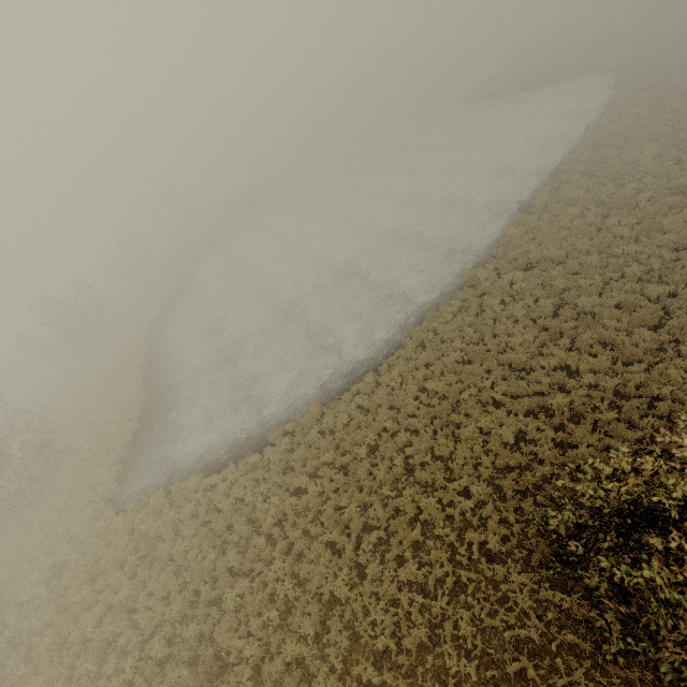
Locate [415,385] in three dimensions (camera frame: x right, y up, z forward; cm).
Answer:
(299, -175, 1416)

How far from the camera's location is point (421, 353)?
1571cm

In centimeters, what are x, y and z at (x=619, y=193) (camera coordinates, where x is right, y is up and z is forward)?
(1450, 785, 1802)

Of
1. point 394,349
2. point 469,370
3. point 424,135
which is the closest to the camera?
point 469,370

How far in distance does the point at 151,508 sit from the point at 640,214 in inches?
1040

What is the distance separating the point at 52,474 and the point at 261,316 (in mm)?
15393

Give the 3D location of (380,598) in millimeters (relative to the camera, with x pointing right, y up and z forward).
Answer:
(1039, -7149, 9633)

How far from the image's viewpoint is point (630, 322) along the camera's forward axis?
39.9ft

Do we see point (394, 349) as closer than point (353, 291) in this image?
Yes

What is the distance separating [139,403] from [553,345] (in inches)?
929

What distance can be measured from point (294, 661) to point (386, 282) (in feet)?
60.2

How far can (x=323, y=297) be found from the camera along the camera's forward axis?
2381 centimetres

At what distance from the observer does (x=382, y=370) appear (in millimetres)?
15633

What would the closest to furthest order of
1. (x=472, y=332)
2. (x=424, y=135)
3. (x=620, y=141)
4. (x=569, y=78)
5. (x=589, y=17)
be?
(x=472, y=332), (x=620, y=141), (x=569, y=78), (x=424, y=135), (x=589, y=17)

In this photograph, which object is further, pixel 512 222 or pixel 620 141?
pixel 620 141

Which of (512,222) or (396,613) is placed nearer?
(396,613)

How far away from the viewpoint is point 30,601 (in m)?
14.0
